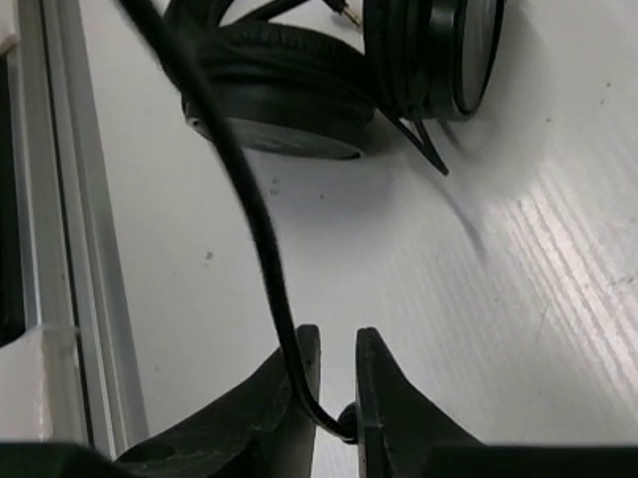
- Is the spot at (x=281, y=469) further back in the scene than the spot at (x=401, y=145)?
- no
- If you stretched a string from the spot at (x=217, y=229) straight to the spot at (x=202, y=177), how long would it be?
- approximately 0.029 meters
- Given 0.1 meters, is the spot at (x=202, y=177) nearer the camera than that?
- no
